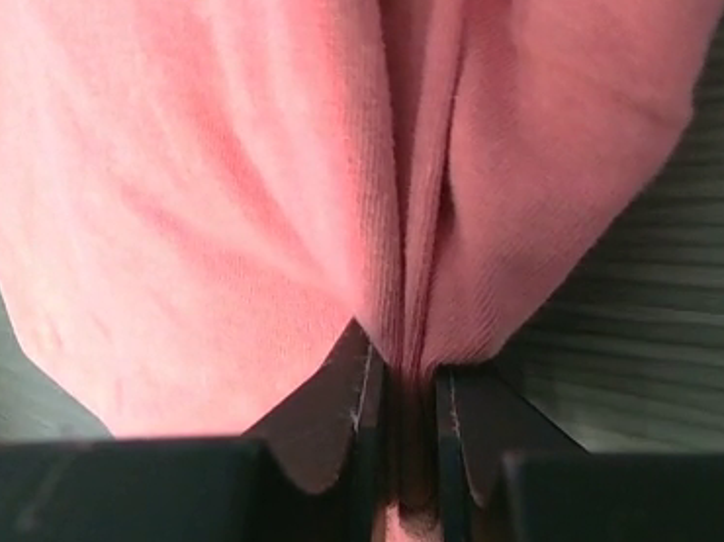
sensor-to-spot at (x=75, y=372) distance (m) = 0.259
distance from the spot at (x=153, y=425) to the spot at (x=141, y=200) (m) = 0.077
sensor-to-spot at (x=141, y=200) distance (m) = 0.186
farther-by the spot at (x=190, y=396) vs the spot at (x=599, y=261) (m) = 0.083
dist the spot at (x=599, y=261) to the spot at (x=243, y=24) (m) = 0.074
